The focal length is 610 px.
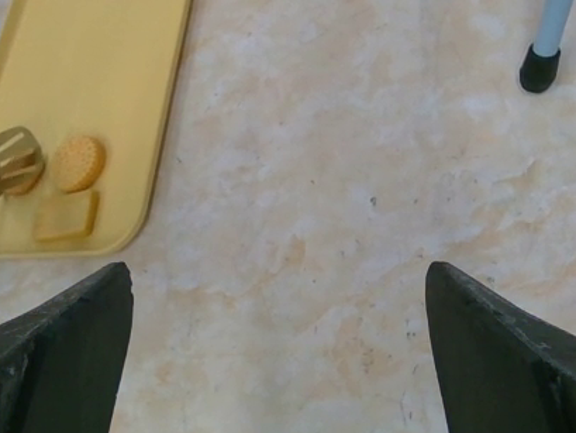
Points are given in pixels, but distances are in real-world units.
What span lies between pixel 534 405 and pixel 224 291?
31.5 centimetres

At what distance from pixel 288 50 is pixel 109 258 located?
0.199 m

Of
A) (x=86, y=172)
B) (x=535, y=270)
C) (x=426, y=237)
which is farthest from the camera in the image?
(x=86, y=172)

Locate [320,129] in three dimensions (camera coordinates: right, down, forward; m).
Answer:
(0.022, -0.058, 0.404)

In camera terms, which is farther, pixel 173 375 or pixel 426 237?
pixel 173 375

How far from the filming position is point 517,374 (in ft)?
0.301

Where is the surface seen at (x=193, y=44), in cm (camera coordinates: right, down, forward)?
(-7.6, -13.8, 48.5)

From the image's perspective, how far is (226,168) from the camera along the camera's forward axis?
0.426 meters

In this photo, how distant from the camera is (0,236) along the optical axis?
1.636 feet

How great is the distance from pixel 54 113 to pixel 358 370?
1.152ft

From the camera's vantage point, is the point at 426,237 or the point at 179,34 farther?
the point at 179,34

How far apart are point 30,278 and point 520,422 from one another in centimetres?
44.5

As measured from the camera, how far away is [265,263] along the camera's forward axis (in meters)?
0.385

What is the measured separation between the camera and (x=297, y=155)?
40.4cm

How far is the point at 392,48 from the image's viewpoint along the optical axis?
0.402 m

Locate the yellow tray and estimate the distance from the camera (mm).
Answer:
[92,33], 544 mm

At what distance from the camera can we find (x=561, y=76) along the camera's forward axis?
345 millimetres

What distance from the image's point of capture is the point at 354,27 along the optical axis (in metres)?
0.422
